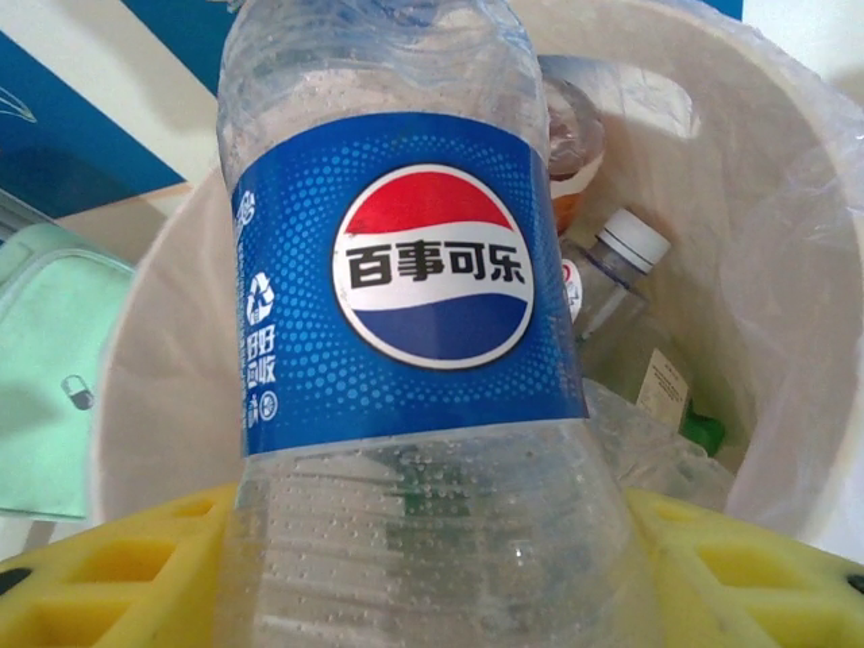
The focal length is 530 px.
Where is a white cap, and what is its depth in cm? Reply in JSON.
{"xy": [625, 232], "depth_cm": 25.6}
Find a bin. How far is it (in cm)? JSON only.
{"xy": [736, 151], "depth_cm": 17.1}
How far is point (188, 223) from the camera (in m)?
0.245
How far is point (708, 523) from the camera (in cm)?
7.7
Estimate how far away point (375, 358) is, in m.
0.077
